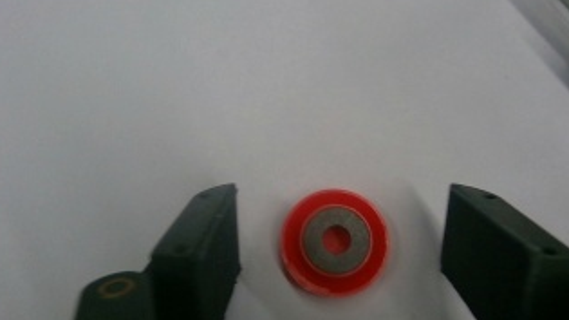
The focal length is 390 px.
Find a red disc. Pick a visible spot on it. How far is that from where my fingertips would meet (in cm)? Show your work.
Where the fingertips would meet: at (335, 219), depth ≈ 11.2 cm
Red disc: at (326, 282), depth ≈ 10.3 cm
Ahead = object depth - fingertip depth = 10.3 - 11.2 = -0.9 cm
Right of the fingertips ≈ -0.3 cm
Down from the fingertips ≈ 1.6 cm
Total distance = sqrt(ahead^2 + right^2 + down^2) = sqrt((-0.9)^2 + (-0.3)^2 + 1.6^2) = 1.9 cm
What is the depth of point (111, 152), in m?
0.122
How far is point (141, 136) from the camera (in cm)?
12.3
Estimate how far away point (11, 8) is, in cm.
13.7
